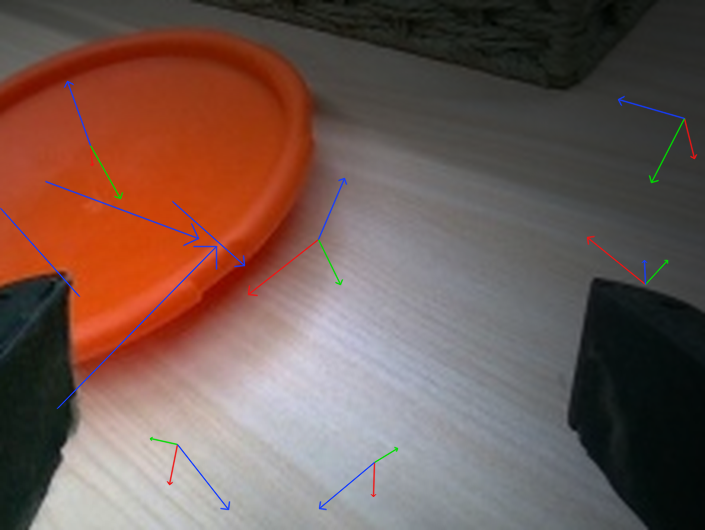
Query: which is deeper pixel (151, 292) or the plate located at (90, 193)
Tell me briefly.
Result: I think the plate located at (90, 193).
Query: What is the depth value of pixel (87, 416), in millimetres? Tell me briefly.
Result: It's about 168 millimetres away.
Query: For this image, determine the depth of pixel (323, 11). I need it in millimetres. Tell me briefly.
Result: About 259 millimetres.
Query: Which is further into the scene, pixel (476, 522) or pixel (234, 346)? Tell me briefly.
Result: Pixel (234, 346) lies farther out.
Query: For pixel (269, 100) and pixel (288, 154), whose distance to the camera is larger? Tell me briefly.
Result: Pixel (269, 100) is further away.
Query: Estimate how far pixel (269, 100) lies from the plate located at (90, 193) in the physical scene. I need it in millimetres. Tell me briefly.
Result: I get 65 millimetres.
